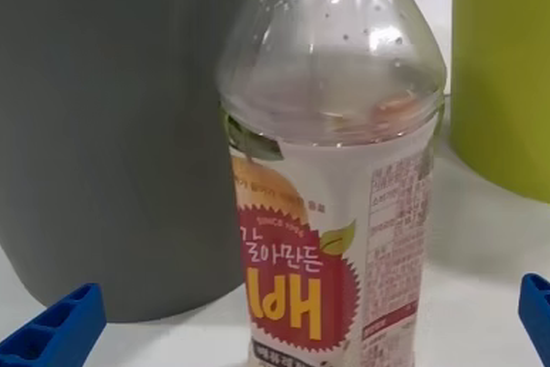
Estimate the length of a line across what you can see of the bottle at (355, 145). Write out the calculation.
Actual size ≈ 5.6 cm
Edge pixels: (230, 145), (432, 145)
Size in the image = 432 - 230 = 202 px
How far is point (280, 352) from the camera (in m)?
0.19
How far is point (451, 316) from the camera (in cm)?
27.3
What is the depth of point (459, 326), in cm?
26.8
